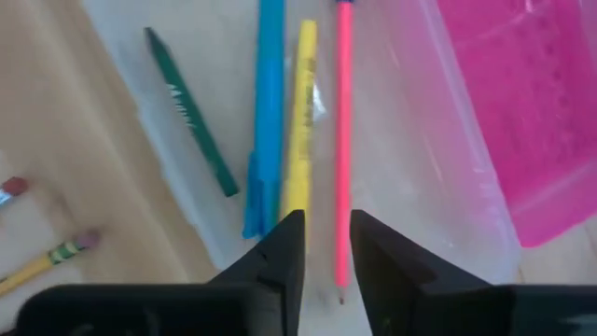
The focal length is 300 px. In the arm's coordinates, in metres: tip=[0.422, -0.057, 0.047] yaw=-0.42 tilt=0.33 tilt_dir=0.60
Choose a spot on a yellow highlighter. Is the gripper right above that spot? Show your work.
Yellow highlighter: pixel (297, 183)
Going straight down, the gripper lands at: (304, 199)
Error right in the picture ≈ -0.004 m
Error up in the picture ≈ 0.009 m
Picture right, in the arm's axes = (cos(yaw), sin(yaw)) = (cos(-0.42), sin(-0.42)) = (0.913, -0.408)
Picture up, in the arm's axes = (-sin(yaw), cos(yaw)) = (0.408, 0.913)
Move = error right · picture right + error up · picture up = -0.004 · (0.913, -0.408) + 0.009 · (0.408, 0.913) = (0.000, 0.010) m
Goal = tip + move = (0.422, -0.057) + (0.000, 0.010) = (0.422, -0.047) m
Distance to move = √(0.000² + 0.010²) = 0.010 m
Lined up (within 0.02 m)? 0.010 < 0.02, so yes
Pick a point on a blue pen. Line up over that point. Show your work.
Blue pen: pixel (259, 211)
Going straight down, the gripper lands at: (304, 199)
Error right in the picture ≈ -0.023 m
Error up in the picture ≈ -0.005 m
Picture right, in the arm's axes = (cos(yaw), sin(yaw)) = (cos(-0.42), sin(-0.42)) = (0.913, -0.408)
Picture up, in the arm's axes = (-sin(yaw), cos(yaw)) = (0.408, 0.913)
Move = error right · picture right + error up · picture up = -0.023 · (0.913, -0.408) + (-0.005) · (0.408, 0.913) = (-0.023, 0.005) m
Goal = tip + move = (0.422, -0.057) + (-0.023, 0.005) = (0.399, -0.052) m
Distance to move = √((-0.023)² + 0.005²) = 0.024 m
Lined up already (within 0.02 m)? 0.024 ≥ 0.02, so no
